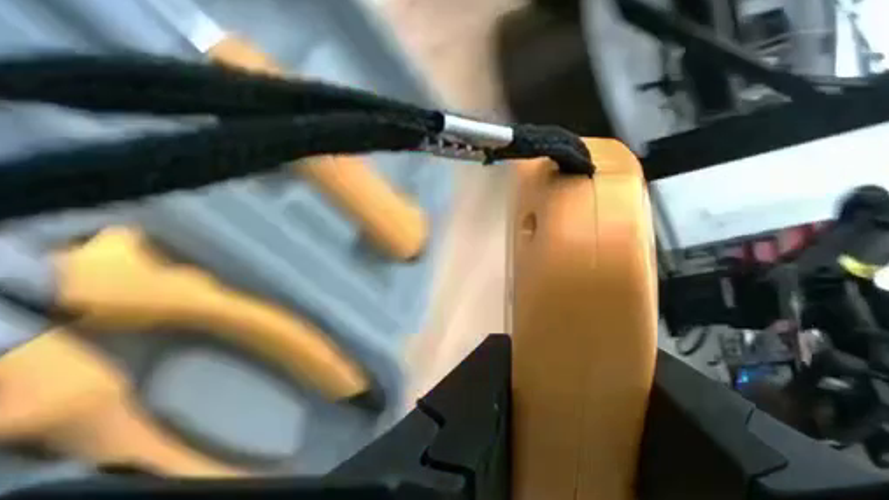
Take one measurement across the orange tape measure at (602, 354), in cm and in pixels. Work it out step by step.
Physical size ≈ 2.0 cm
Opposite edges: (511, 354), (656, 354)
Size in the image = 656 - 511 = 145 px
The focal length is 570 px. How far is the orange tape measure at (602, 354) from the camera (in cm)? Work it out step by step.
Distance from the camera = focal length · physical size / size in the image = 570 · 2.0 / 145 = 7.9 cm
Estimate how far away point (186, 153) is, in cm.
5.1
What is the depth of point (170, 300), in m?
0.139
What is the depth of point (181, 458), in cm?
13.5
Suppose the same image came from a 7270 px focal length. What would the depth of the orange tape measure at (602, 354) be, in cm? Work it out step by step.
Distance from the camera = focal length · physical size / size in the image = 7270 · 2.0 / 145 = 100.3 cm
